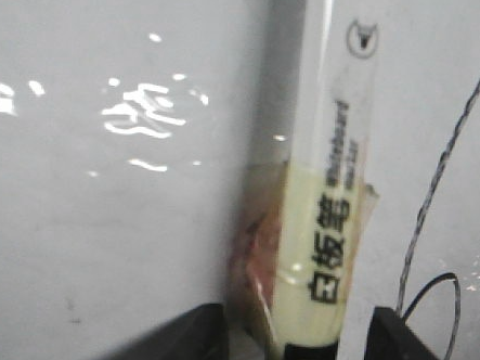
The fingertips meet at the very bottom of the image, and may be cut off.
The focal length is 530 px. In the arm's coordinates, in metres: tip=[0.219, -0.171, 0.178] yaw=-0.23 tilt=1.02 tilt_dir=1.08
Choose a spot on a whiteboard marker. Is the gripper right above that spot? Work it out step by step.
Whiteboard marker: pixel (325, 235)
Where the gripper would land: (295, 344)
Offset right in the image ≈ -0.006 m, after correcting for the viewing angle (in raw pixels, the point is right of the landing spot)
Offset up in the image ≈ 0.012 m
Image right, in the arm's axes = (cos(yaw), sin(yaw)) = (cos(-0.23), sin(-0.23)) = (0.974, -0.228)
Image up, in the arm's axes = (-sin(yaw), cos(yaw)) = (0.228, 0.974)
Move = offset right × image right + offset up × image up = -0.006 × (0.974, -0.228) + 0.012 × (0.228, 0.974) = (-0.003, 0.013) m
Goal = tip + move = (0.219, -0.171) + (-0.003, 0.013) = (0.216, -0.158) m
Length of the move = √((-0.003)² + 0.013²) = 0.013 m
Lined up (within 0.02 m)? 0.013 < 0.02, so yes
